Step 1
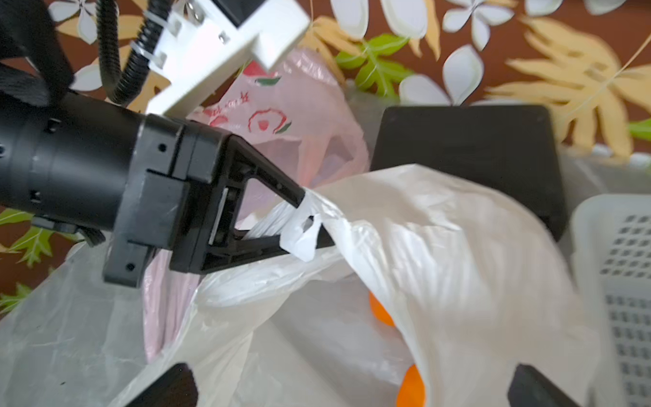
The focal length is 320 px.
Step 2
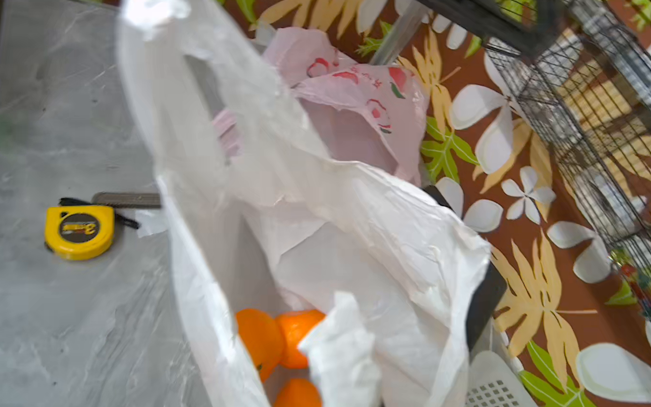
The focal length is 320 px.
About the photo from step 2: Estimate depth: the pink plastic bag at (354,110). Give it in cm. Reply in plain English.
Approximately 50.2 cm.
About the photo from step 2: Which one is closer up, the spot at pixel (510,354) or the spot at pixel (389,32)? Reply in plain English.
The spot at pixel (510,354) is nearer.
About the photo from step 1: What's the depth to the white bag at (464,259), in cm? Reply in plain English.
Somewhere near 18.7 cm.
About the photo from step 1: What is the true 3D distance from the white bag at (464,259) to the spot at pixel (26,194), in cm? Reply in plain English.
Approximately 21.2 cm.
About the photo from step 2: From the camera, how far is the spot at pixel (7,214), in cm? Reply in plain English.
The camera is 37.2 cm from the spot at pixel (7,214).
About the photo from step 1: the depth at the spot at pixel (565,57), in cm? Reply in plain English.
It's 39.5 cm away.
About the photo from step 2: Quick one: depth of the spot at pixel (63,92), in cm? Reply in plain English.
Around 45.9 cm.
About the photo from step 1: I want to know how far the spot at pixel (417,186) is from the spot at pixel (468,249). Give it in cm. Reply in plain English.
It comes to 6.2 cm.
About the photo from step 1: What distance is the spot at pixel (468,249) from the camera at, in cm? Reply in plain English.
About 19.0 cm.
